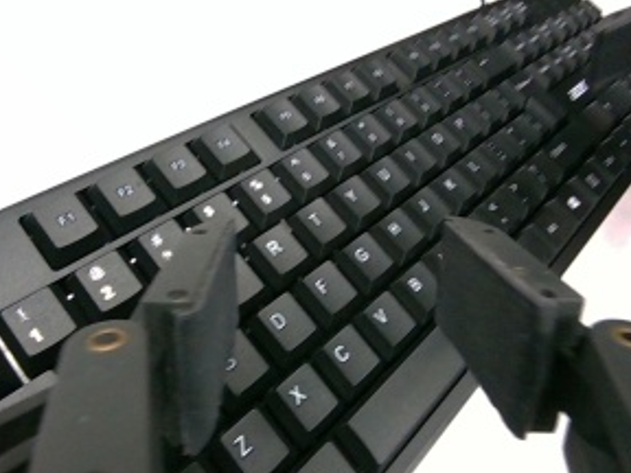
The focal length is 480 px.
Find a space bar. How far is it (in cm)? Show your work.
Position in the image: (375, 434)
Edge pixels: (384, 385), (421, 419)
Apparent size = sqrt((421 - 384)^2 + (419 - 385)^2) = 50 px
Actual size: about 1.5 cm
Distance = focal length * actual size / apparent size = 480 * 1.5 / 50 = 14.4 cm
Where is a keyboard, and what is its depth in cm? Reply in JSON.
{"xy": [456, 125], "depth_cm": 21.1}
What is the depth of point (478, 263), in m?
0.09
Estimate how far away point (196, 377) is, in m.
0.07
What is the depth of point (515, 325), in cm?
7.6
